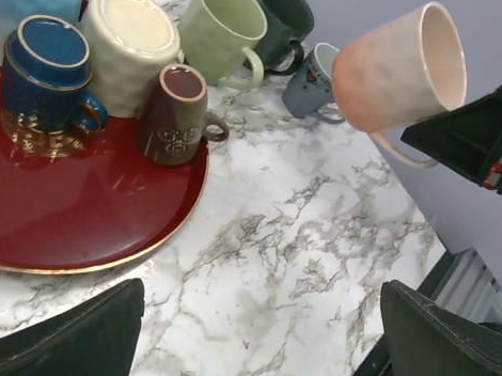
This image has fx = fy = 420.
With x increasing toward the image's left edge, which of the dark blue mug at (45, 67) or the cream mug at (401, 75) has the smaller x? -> The cream mug
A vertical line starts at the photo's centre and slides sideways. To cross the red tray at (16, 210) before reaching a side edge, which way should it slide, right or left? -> Left
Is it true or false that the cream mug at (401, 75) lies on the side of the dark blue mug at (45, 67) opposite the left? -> True
